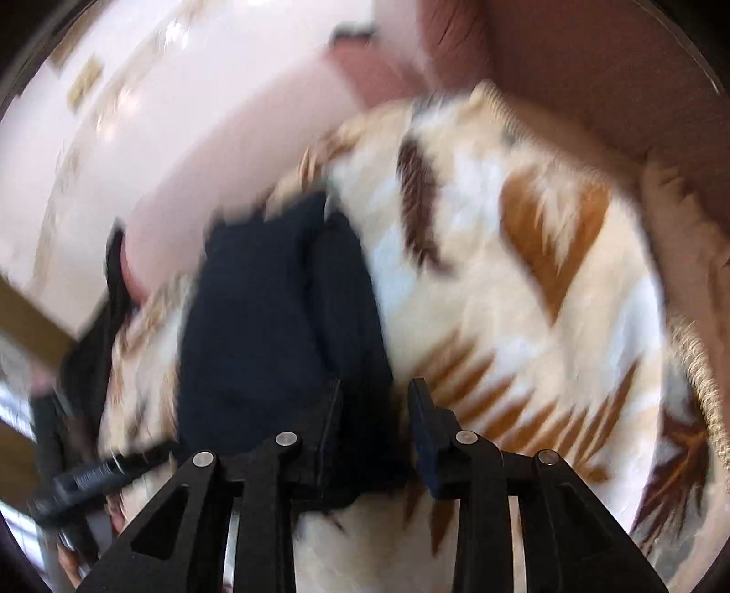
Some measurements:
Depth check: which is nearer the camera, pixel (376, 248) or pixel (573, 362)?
Pixel (573, 362).
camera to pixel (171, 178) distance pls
Roughly 42.0 cm.
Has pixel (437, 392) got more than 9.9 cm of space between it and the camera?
Yes.
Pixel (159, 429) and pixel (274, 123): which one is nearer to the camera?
Pixel (159, 429).
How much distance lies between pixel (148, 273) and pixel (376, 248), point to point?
Roughly 56.2 cm.
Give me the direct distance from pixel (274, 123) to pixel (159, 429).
Roughly 51.8 cm.
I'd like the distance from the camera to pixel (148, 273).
Roughly 49.4 cm.
